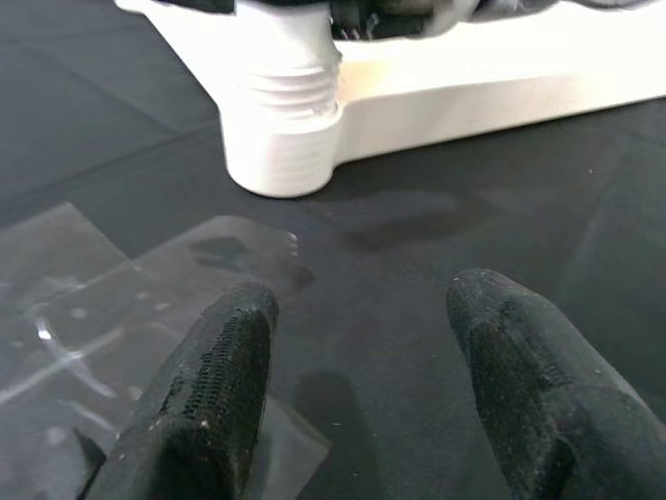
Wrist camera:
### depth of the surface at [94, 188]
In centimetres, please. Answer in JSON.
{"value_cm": 20.7}

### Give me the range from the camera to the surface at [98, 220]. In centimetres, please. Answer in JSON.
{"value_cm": 18.9}

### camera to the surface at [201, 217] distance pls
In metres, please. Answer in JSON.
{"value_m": 0.198}

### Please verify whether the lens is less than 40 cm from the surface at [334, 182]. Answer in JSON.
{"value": true}

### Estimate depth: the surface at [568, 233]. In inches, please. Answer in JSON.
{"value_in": 9.2}

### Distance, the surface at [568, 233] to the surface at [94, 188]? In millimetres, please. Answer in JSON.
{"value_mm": 251}

